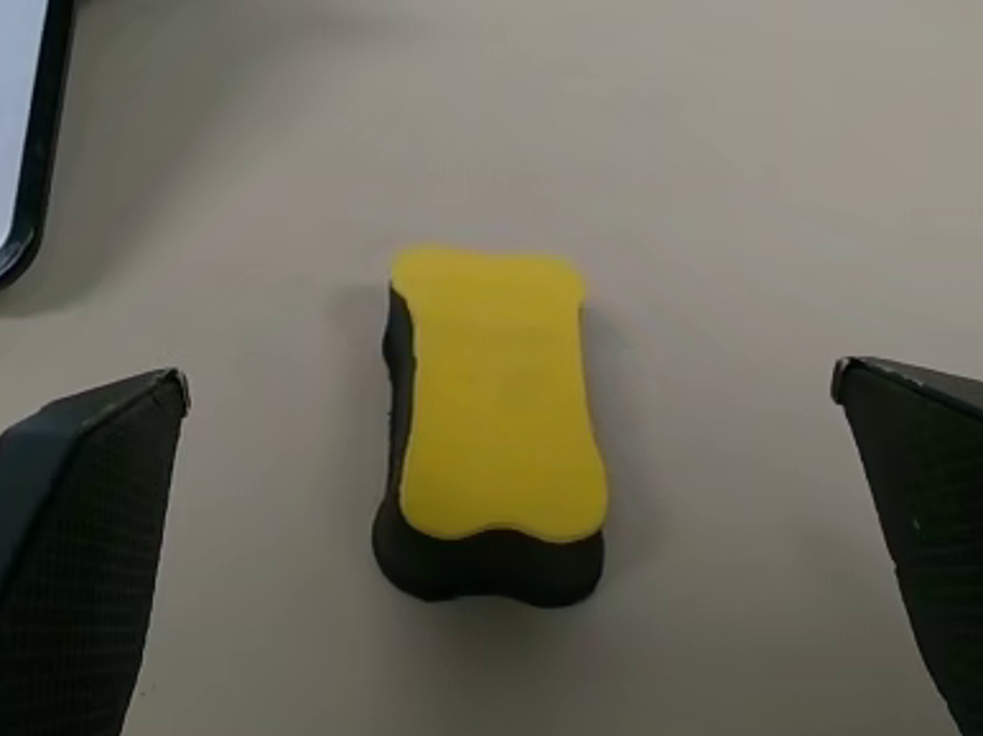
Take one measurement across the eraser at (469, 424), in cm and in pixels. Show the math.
True span ≈ 3.3 cm
Opposite edges: (393, 421), (591, 431)
Span in the image = √((591 − 393)² + (431 − 421)²) = 198 px
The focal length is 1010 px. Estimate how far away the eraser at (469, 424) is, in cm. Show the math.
Depth = focal length × true span / span in the image = 1010 × 3.3 / 198 = 16.8 cm
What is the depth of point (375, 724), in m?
0.139
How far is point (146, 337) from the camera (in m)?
0.200
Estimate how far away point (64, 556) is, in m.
0.070
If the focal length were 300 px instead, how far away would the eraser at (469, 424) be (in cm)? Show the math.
Depth = focal length × true span / span in the image = 300 × 3.3 / 198 = 5.0 cm
